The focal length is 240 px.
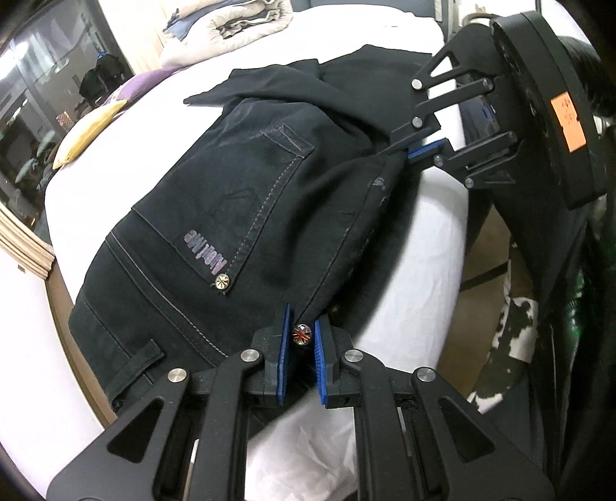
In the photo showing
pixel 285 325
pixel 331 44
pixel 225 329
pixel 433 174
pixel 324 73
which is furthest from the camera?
pixel 331 44

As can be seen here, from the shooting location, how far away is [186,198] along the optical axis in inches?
7.15

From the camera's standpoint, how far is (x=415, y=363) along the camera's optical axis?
0.394 feet

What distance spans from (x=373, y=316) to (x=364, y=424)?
0.096 m

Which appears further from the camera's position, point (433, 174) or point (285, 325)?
point (433, 174)

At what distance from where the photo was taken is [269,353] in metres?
0.081

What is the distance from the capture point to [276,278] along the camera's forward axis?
14.8 centimetres

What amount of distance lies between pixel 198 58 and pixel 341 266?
139.8 cm

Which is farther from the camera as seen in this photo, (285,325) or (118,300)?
(118,300)

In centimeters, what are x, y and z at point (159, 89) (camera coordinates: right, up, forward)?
(-68.2, 74.5, 77.5)

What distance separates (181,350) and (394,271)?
151 millimetres

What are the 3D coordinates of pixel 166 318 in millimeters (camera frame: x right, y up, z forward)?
(-95, -49, 138)

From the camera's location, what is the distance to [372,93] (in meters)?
0.263

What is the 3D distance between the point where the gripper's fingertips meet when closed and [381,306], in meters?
0.050

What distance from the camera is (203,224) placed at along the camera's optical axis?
17.0cm

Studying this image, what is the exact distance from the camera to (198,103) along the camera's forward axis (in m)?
0.396

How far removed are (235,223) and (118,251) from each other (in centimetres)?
10.8

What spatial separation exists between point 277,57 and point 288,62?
10.8 cm

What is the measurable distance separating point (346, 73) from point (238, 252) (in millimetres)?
341

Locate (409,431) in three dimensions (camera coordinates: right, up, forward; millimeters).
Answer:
(33, -58, 52)

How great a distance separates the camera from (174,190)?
184 millimetres

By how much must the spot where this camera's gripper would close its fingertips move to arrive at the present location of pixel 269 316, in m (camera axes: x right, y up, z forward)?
(-0.021, -0.007, 0.009)

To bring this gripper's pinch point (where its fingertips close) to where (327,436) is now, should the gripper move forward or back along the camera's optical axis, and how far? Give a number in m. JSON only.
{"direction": "back", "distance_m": 0.027}

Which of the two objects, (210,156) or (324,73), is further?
(324,73)

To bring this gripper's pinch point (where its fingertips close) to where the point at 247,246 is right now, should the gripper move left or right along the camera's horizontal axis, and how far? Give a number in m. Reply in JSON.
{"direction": "left", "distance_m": 0.038}

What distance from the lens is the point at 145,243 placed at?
160 millimetres

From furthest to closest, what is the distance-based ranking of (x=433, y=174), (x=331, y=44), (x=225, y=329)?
(x=331, y=44)
(x=433, y=174)
(x=225, y=329)
